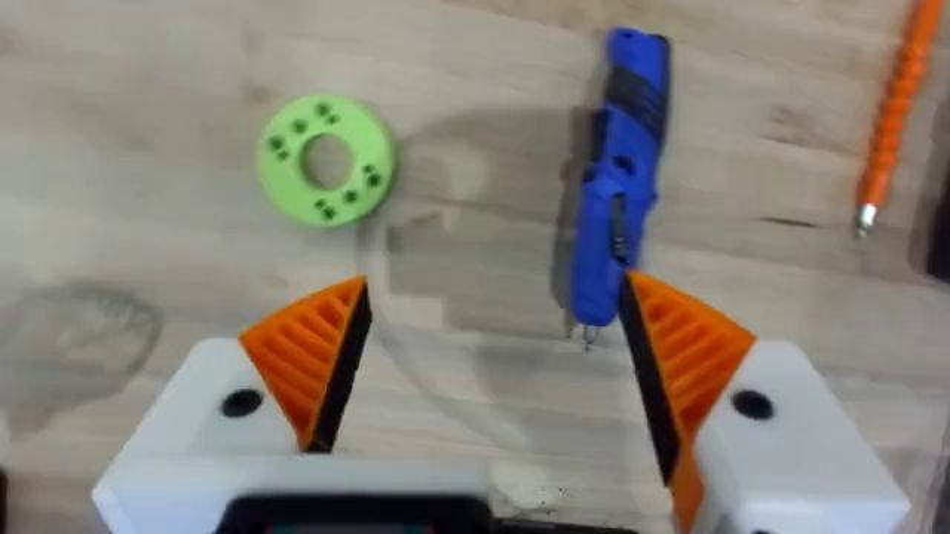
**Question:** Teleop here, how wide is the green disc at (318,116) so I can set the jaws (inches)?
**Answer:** About 3.5 inches

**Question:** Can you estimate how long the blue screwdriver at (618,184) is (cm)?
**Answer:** About 22.5 centimetres

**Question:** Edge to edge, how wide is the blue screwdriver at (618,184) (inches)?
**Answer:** About 2.1 inches

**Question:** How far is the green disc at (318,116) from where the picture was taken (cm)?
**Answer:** About 36.3 centimetres

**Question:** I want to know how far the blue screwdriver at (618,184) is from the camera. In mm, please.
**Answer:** About 366 millimetres

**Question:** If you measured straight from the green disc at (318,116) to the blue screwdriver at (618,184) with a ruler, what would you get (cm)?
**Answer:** About 20.6 centimetres

